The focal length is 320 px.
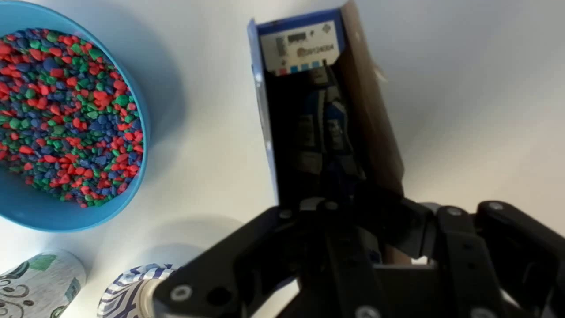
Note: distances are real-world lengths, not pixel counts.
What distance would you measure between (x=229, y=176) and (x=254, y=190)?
0.089 feet

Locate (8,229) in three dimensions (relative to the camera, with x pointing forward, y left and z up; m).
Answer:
(0.354, 0.302, -0.075)

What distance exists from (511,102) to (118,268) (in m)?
0.42

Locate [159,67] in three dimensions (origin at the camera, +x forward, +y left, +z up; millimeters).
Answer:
(289, 112, 82)

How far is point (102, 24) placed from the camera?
28.2cm

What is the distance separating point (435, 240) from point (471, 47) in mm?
228

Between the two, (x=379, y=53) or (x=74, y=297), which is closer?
(x=379, y=53)

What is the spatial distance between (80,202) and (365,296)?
0.29 metres

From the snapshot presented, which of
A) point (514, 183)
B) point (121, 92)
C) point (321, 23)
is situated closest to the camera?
point (321, 23)

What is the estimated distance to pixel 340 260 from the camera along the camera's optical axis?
8.9cm

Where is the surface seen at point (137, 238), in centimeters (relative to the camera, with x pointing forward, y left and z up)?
(34.5, 15.6, -8.3)

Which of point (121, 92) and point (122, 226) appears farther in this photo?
point (122, 226)

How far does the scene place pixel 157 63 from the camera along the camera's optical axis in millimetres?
288

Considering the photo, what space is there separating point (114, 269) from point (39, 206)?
0.378ft

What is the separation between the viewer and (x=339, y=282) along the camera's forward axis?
0.08 metres

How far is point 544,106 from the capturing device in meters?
0.27

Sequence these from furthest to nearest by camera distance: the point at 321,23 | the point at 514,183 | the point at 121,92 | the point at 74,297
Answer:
the point at 74,297
the point at 514,183
the point at 121,92
the point at 321,23

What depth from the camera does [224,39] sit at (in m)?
0.28

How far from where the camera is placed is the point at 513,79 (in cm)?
26.9

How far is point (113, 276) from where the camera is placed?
364 mm

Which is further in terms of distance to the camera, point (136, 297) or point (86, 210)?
point (136, 297)

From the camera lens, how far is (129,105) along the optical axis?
10.54 inches

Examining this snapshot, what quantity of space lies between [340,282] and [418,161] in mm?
244
